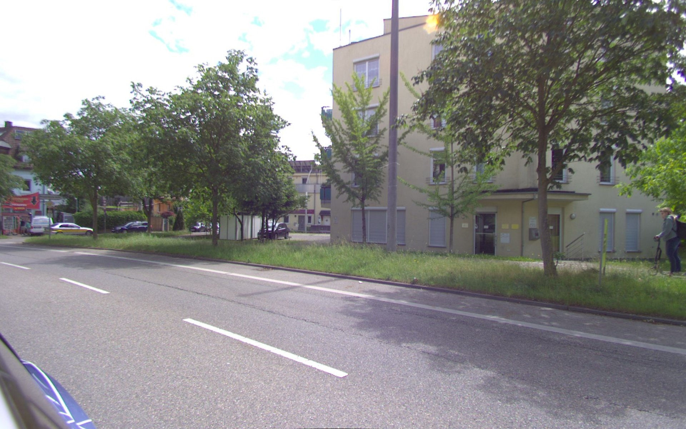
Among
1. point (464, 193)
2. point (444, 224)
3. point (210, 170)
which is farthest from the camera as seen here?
point (444, 224)

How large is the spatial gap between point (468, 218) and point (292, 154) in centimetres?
935

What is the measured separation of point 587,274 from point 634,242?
14054mm

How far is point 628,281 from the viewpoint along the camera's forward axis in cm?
705

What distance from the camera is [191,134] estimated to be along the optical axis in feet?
43.3

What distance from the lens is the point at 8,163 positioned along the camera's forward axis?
3576cm

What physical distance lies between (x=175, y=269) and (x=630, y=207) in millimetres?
20793

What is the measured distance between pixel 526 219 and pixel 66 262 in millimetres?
19048

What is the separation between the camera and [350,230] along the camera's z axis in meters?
21.8

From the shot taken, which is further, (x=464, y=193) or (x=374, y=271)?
(x=464, y=193)

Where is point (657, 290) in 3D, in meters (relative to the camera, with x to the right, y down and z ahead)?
(5.88, 1.39, 6.55)

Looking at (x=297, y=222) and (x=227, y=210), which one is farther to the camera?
(x=297, y=222)

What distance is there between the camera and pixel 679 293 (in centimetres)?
635

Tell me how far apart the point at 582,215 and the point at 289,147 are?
14450mm

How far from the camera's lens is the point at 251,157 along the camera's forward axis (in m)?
14.8

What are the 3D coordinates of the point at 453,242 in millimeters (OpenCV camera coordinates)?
(6026, 1497, 18457)

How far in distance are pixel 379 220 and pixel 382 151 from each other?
3875mm

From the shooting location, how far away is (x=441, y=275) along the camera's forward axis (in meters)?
8.87

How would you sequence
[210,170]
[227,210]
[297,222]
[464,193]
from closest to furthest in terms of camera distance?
[464,193] → [210,170] → [227,210] → [297,222]

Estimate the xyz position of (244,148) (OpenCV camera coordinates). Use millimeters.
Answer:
(-3823, -2579, 14632)

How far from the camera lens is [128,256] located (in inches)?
616

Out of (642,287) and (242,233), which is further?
(242,233)

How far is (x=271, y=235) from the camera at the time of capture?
29530 mm
